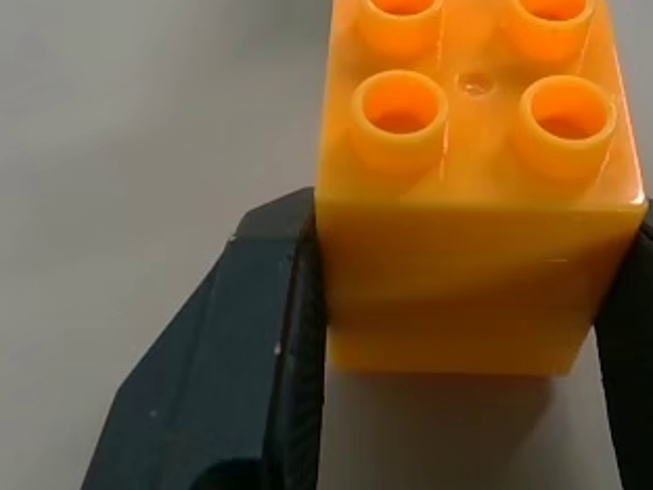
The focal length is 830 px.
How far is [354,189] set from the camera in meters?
0.082

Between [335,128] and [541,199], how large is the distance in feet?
0.074

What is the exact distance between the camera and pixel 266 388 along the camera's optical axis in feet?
0.215

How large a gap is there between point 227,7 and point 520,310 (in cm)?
8.4

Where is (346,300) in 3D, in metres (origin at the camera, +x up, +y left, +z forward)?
(-0.006, -0.002, 0.096)

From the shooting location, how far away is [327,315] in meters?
0.099

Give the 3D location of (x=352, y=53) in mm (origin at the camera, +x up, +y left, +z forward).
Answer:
(22, -3, 91)

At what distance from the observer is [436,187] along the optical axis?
81 millimetres

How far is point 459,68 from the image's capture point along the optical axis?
0.089m

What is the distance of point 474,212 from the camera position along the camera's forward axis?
8.0 centimetres

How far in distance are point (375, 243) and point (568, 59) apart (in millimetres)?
30

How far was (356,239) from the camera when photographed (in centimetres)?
8.6

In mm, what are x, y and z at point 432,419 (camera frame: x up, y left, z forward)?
(-21, -13, 99)

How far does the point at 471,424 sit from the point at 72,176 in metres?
0.071

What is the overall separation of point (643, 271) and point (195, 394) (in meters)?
0.045

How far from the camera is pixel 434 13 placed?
8.7 centimetres

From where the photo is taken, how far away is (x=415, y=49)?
89 millimetres
